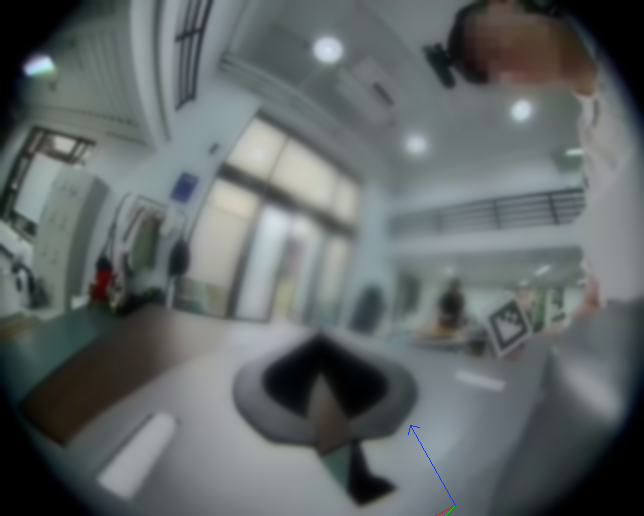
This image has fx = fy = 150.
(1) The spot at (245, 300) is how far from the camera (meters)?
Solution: approx. 2.47 m
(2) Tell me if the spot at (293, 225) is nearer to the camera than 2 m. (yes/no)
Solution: no
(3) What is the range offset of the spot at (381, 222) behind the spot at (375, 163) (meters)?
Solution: approx. 0.61 m
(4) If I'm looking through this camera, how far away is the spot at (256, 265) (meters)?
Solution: approx. 2.62 m
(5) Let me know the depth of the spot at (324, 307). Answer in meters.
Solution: approx. 3.51 m
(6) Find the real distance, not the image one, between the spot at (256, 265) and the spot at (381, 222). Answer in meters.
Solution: approx. 3.75 m
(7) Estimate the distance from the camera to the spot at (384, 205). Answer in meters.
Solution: approx. 4.62 m
